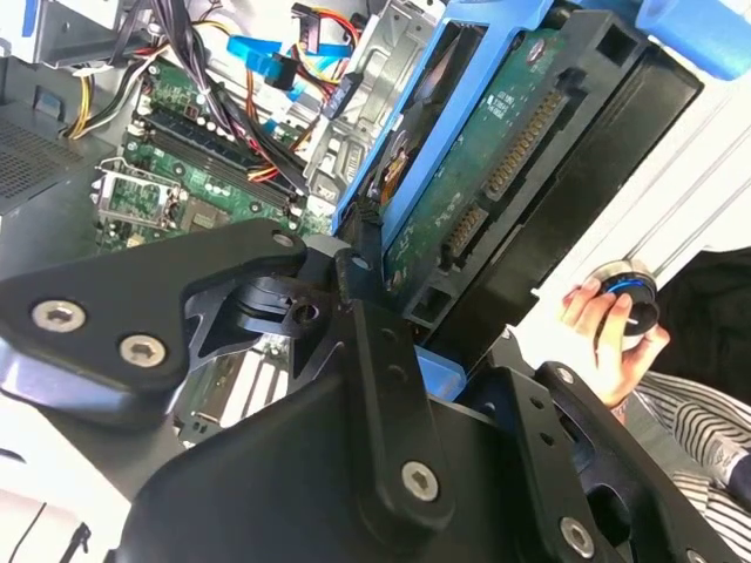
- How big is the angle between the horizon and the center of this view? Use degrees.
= 59
